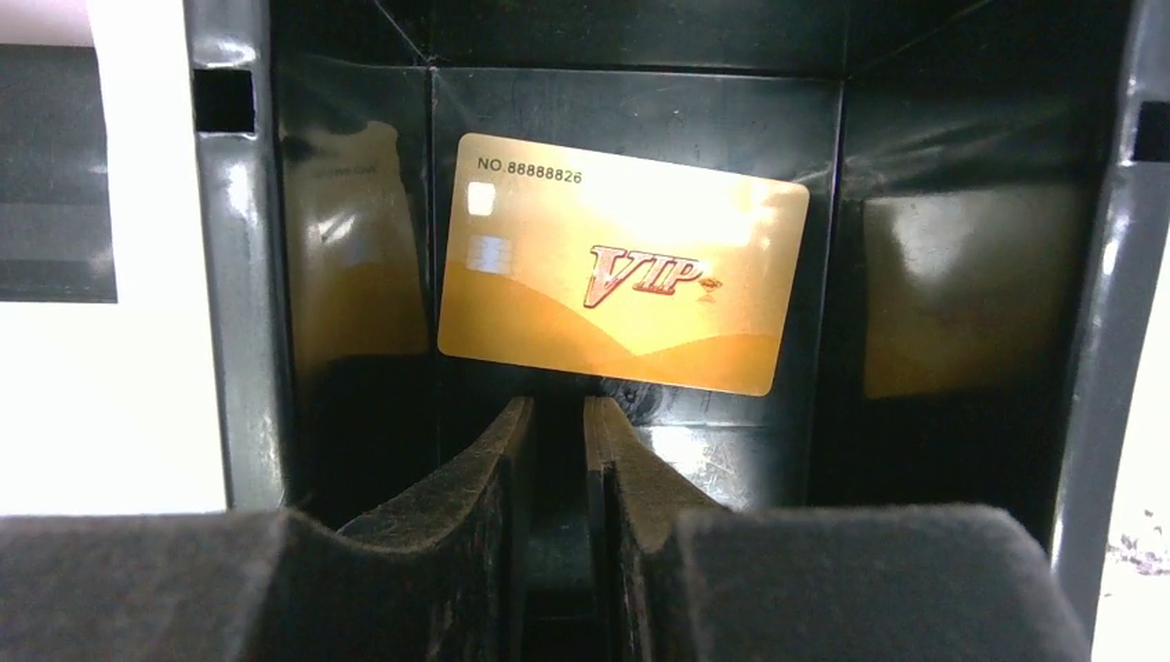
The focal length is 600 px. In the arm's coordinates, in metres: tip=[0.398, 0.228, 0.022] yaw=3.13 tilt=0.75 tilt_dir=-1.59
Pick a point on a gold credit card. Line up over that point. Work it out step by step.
Gold credit card: at (622, 255)
Spot straight below the gripper: (562, 403)
Gap right in the picture ~ 0.016 m
Gap up in the picture ~ 0.038 m
Picture right, in the arm's axes = (cos(yaw), sin(yaw)) = (cos(3.13), sin(3.13)) = (-1.000, 0.012)
Picture up, in the arm's axes = (-sin(yaw), cos(yaw)) = (-0.012, -1.000)
Move = gap right * picture right + gap up * picture up = 0.016 * (-1.000, 0.012) + 0.038 * (-0.012, -1.000) = (-0.016, -0.038) m
Goal = tip + move = (0.398, 0.228) + (-0.016, -0.038) = (0.382, 0.190) m
Length of the move = sqrt((-0.016)**2 + (-0.038)**2) = 0.041 m
Lined up to begin with (within 0.02 m)? 0.041 >= 0.02, so no
